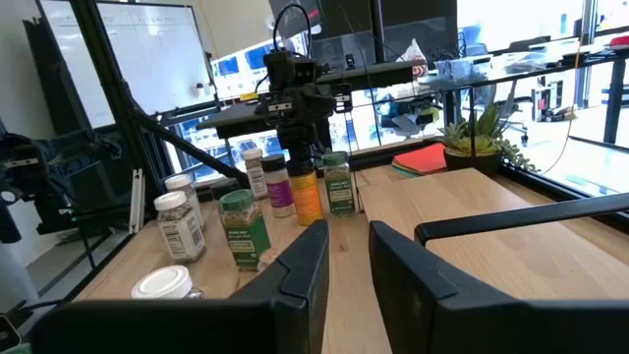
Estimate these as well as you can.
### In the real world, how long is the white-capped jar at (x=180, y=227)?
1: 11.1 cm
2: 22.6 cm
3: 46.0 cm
1

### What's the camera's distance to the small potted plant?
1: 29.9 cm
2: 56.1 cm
2

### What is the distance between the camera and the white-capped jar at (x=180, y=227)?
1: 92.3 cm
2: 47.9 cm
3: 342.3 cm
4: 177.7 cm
2

